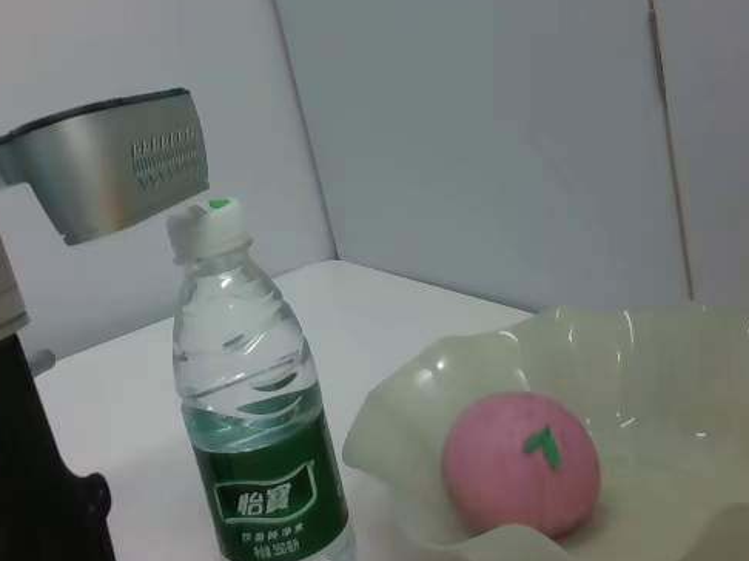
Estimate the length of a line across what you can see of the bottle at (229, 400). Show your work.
Physical size ≈ 5.9 cm
Edge pixels: (182, 411), (317, 380)
Size in the image = √((317 - 182)² + (411 - 380)²) = 139 px
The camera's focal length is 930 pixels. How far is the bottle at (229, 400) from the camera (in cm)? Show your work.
Distance = focal length · physical size / size in the image = 930 · 5.9 / 139 = 39.5 cm
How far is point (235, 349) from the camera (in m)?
0.383
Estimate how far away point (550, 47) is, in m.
0.579
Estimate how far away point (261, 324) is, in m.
0.387
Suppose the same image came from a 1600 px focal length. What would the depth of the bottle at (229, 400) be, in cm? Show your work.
Distance = focal length · physical size / size in the image = 1600 · 5.9 / 139 = 67.9 cm
